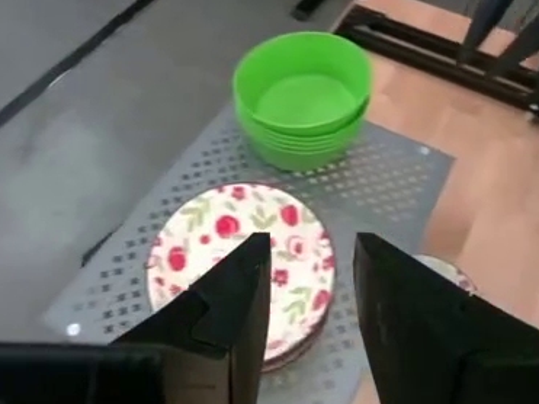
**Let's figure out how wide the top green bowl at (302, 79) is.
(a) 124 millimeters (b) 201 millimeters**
(a) 124 millimeters

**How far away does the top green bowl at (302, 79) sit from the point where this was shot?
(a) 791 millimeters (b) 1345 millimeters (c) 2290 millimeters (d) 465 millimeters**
(d) 465 millimeters

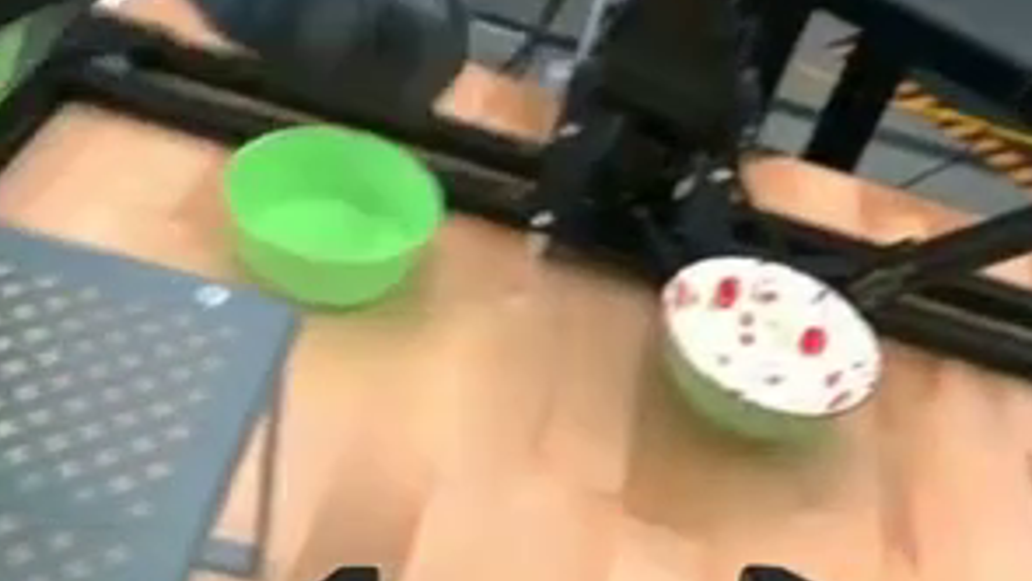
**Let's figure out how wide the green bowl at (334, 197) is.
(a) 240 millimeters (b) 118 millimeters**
(b) 118 millimeters

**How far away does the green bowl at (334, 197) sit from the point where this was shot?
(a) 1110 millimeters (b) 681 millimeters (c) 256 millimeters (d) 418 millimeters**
(b) 681 millimeters

